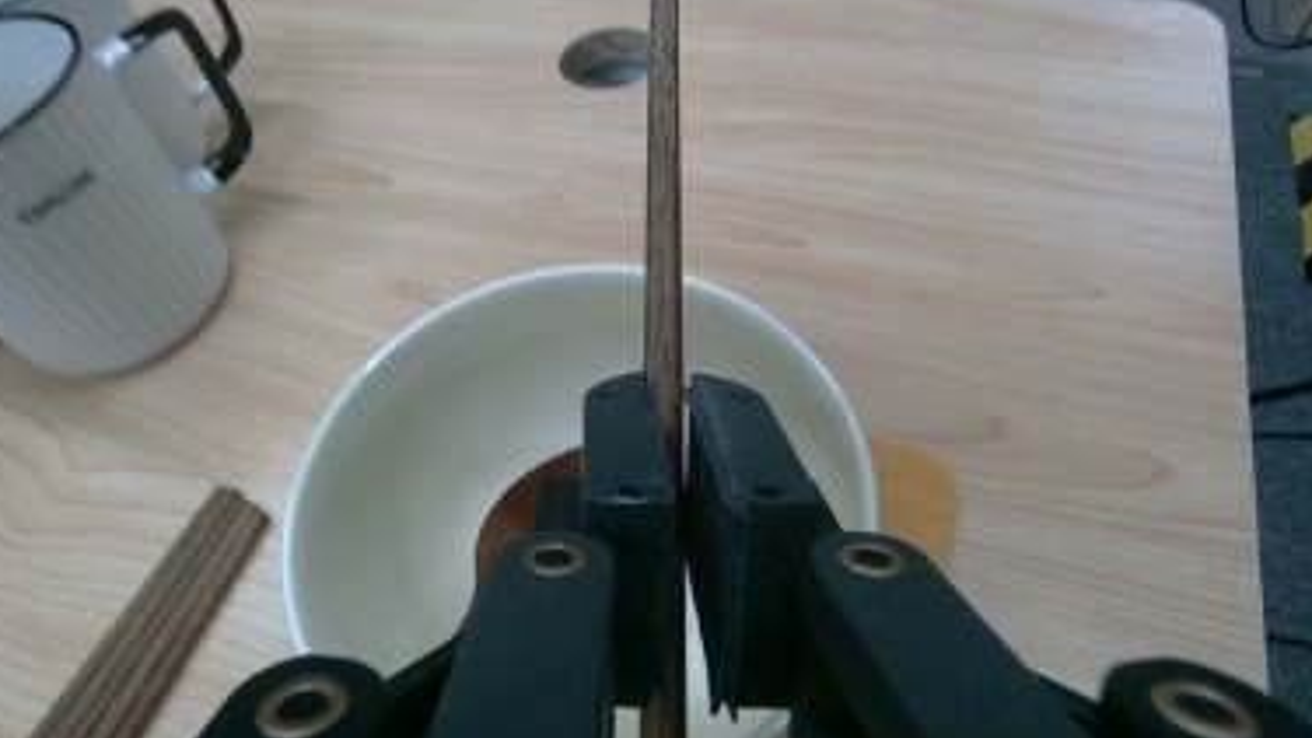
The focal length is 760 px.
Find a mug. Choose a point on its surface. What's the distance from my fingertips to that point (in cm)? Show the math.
Where the fingertips would meet: pixel (662, 432), depth ≈ 11.2 cm
Mug: pixel (29, 201), depth ≈ 22.3 cm
Ahead = object depth - fingertip depth = 22.3 - 11.2 = 11.1 cm
Right of the fingertips ≈ -17.8 cm
Down from the fingertips ≈ -6.2 cm
Distance = sqrt(ahead^2 + right^2 + down^2) = sqrt(11.1^2 + (-17.8)^2 + (-6.2)^2) = 21.9 cm
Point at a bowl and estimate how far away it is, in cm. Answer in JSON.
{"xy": [453, 414], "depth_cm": 19.7}
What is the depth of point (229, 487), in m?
0.249
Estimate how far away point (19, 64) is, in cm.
25.7
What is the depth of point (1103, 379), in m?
0.227
